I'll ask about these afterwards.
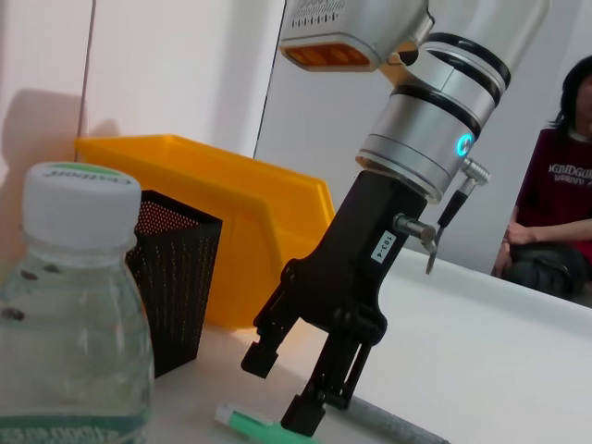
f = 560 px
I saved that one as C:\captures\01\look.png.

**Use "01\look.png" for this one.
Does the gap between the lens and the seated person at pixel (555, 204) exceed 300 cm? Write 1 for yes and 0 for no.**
0

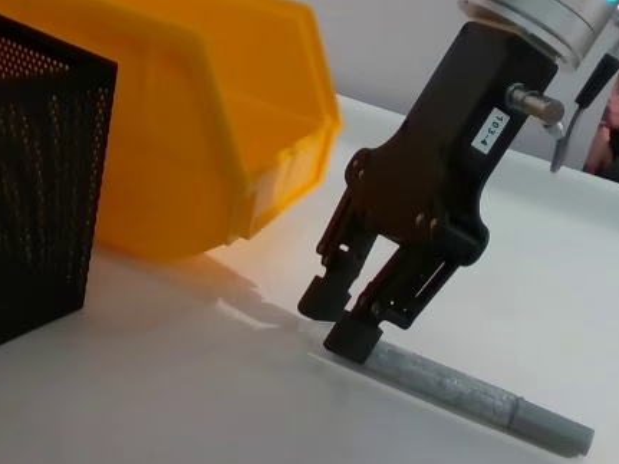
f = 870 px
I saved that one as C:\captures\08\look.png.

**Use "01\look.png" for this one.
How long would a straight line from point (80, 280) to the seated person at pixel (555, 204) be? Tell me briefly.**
Approximately 210 cm.

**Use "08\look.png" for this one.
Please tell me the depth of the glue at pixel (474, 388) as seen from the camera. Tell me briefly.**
Estimated at 37 cm.

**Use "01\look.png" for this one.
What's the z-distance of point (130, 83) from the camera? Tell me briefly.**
It's about 58 cm away.

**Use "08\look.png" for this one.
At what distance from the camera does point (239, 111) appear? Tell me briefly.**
Somewhere near 51 cm.

